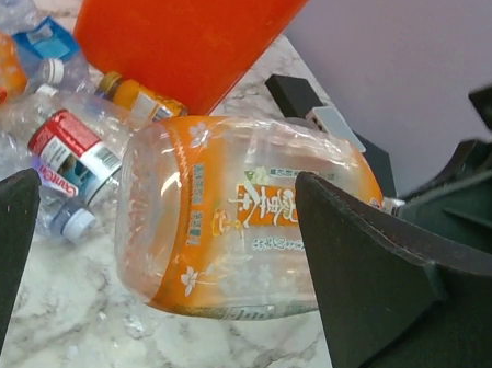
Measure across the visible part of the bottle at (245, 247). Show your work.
True span ≈ 9.9 cm
Edge pixels: (240, 318), (255, 121)
Apparent span = √((255 - 240)² + (318 - 121)²) = 198 px
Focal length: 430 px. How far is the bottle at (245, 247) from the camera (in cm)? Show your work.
Distance = focal length · true span / apparent span = 430 · 9.9 / 198 = 21.5 cm
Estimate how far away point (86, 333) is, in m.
0.39
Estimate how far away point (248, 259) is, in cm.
20.9
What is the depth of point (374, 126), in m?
0.87
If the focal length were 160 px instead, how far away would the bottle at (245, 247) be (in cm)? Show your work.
Distance = focal length · true span / apparent span = 160 · 9.9 / 198 = 8.0 cm
